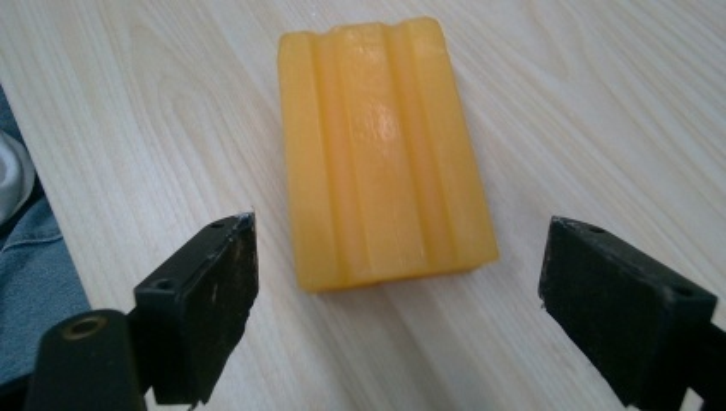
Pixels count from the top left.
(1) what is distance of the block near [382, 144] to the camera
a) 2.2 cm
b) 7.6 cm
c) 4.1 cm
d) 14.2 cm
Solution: d)
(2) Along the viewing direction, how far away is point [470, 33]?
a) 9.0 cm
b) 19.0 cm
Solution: b)
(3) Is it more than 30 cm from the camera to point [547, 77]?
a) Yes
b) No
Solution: b)
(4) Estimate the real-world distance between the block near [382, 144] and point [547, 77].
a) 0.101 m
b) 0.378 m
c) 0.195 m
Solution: a)
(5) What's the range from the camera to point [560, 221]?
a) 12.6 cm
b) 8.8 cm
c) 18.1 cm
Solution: b)
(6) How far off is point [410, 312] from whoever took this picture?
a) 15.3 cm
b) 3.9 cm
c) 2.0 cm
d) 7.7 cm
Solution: a)
